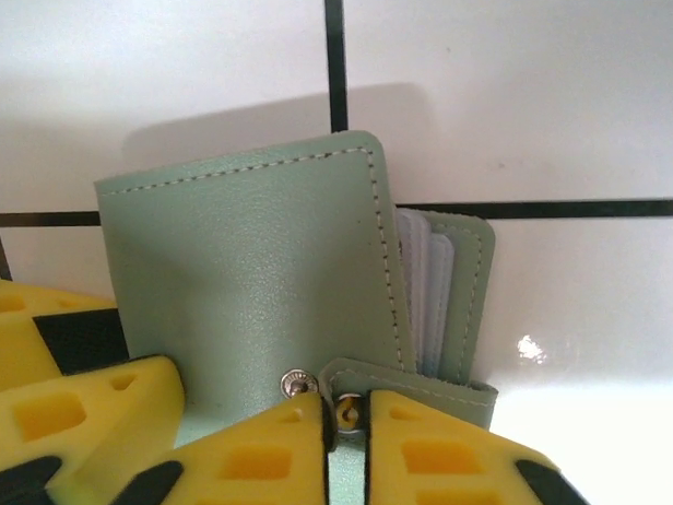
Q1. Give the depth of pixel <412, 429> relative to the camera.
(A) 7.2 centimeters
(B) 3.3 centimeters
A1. (A) 7.2 centimeters

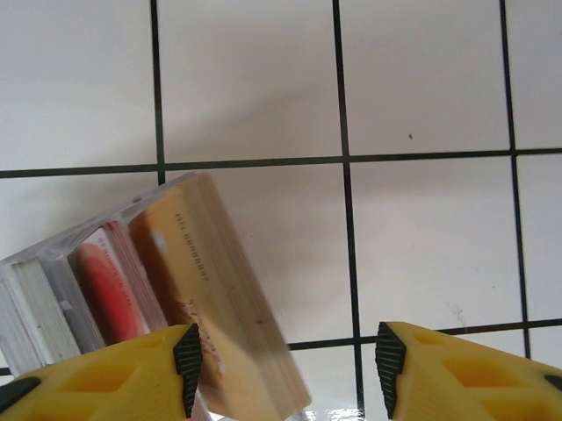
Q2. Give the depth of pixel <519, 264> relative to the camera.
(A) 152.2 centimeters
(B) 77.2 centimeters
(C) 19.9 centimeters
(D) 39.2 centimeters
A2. (C) 19.9 centimeters

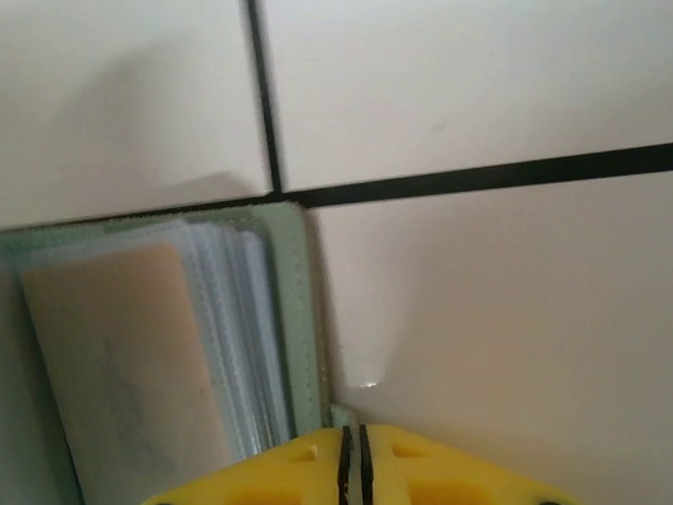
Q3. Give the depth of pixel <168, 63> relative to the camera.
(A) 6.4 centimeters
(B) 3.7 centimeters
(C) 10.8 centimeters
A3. (C) 10.8 centimeters

